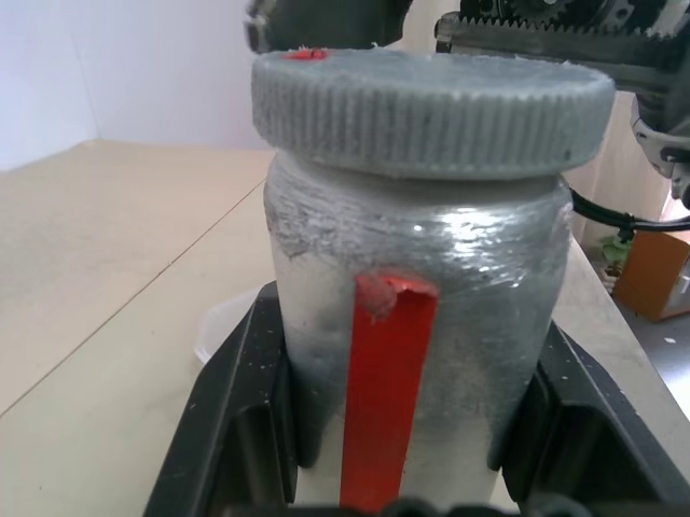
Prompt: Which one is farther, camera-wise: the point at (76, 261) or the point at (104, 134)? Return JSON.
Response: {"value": "point at (104, 134)"}

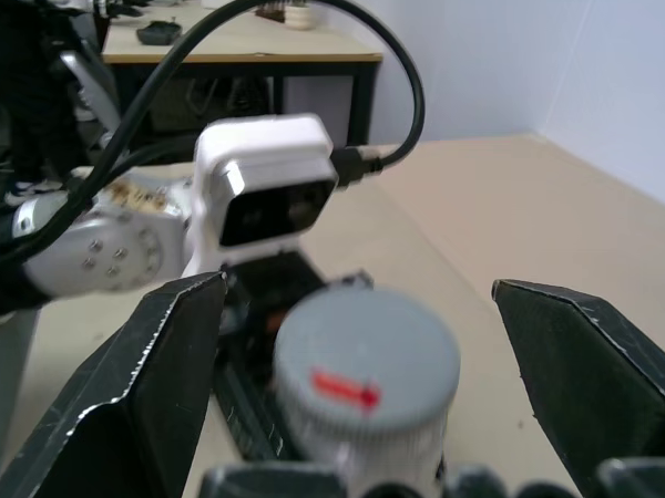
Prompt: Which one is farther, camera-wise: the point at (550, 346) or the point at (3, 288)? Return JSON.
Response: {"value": "point at (3, 288)"}

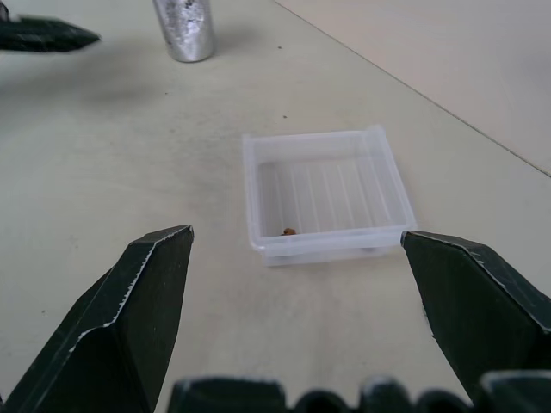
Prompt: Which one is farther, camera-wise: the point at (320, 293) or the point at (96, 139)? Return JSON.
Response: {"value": "point at (96, 139)"}

